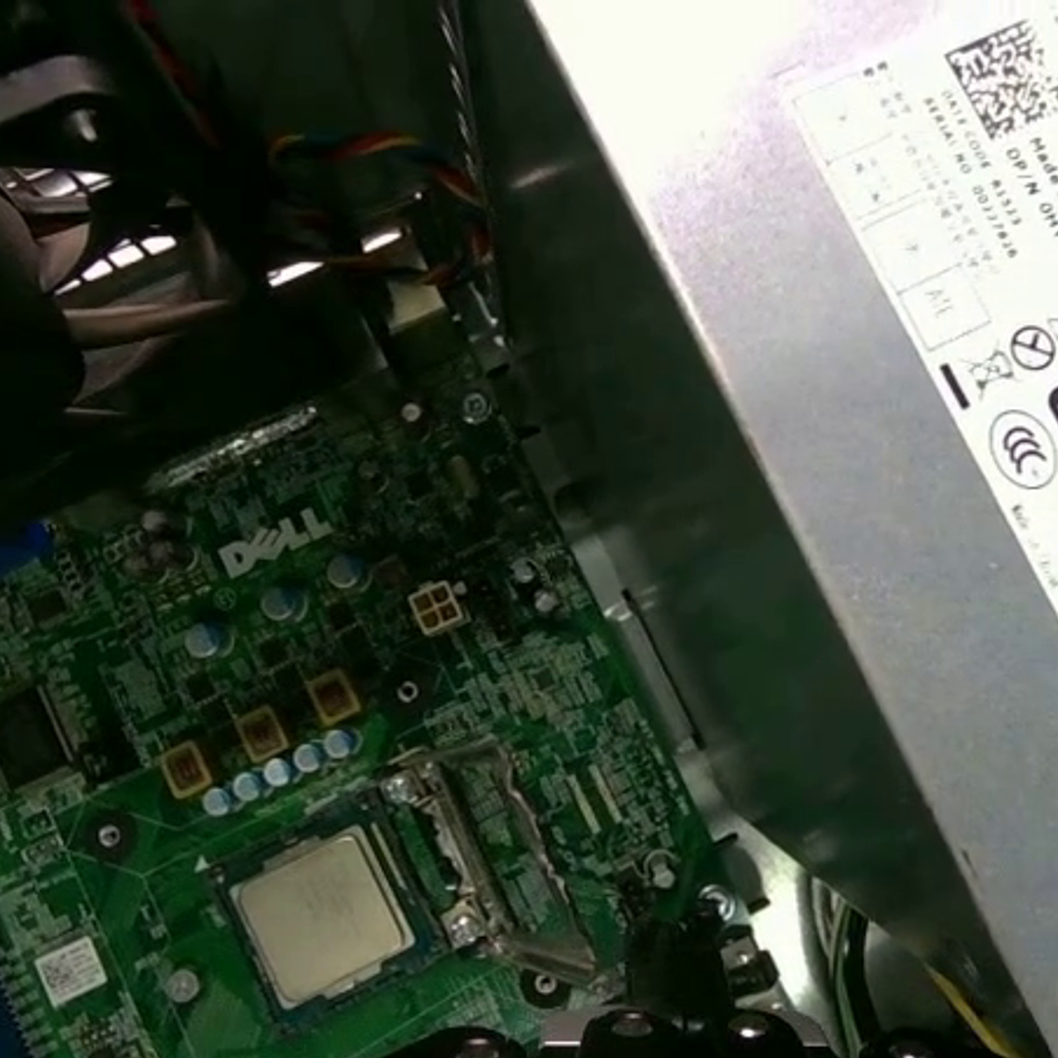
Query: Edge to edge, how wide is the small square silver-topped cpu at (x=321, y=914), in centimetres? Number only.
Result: 3.3
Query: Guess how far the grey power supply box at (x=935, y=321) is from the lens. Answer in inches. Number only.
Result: 3.5
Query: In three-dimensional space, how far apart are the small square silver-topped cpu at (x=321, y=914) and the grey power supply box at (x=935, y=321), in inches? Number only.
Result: 7.2
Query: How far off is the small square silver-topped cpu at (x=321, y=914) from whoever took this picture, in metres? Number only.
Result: 0.208
